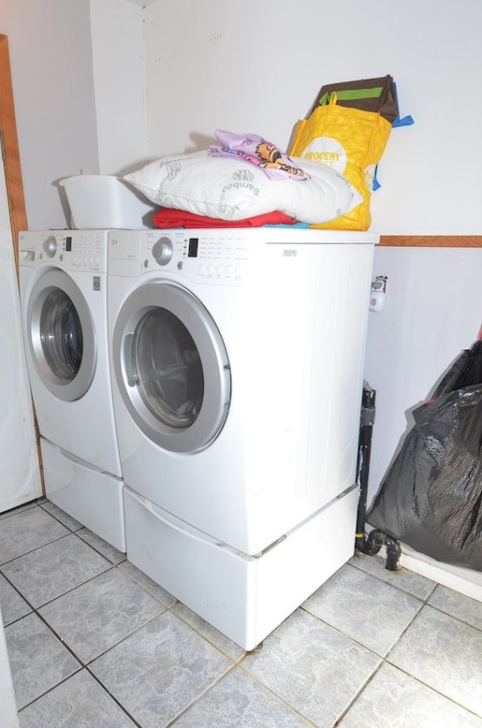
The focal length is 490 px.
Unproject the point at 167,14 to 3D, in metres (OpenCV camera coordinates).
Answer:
(-0.33, -1.59, 2.14)

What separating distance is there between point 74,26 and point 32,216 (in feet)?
2.82

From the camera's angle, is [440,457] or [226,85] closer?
[440,457]

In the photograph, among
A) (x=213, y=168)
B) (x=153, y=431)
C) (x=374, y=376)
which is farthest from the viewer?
(x=374, y=376)

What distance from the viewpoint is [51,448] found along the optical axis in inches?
81.4

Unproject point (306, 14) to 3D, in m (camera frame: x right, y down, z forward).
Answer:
(0.23, -1.25, 1.69)

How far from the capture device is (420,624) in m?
1.60

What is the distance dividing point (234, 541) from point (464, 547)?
66 cm

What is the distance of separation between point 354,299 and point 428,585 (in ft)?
3.39

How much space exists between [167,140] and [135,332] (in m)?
1.26

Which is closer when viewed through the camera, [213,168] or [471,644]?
[213,168]

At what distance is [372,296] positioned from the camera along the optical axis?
5.63 feet

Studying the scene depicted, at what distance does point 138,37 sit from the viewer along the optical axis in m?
2.26

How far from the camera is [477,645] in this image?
1.52m

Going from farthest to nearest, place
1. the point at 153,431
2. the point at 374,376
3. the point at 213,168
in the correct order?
the point at 374,376 > the point at 153,431 > the point at 213,168

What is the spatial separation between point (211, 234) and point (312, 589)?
3.96 ft

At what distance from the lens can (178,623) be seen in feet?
5.15

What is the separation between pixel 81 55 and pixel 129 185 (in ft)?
3.14

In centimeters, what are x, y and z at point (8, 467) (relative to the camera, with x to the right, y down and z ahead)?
(-102, 45, 214)

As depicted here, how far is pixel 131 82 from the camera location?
2289 millimetres

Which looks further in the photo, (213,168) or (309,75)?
(309,75)

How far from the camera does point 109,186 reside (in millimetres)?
1594

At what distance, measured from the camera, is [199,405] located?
147 cm
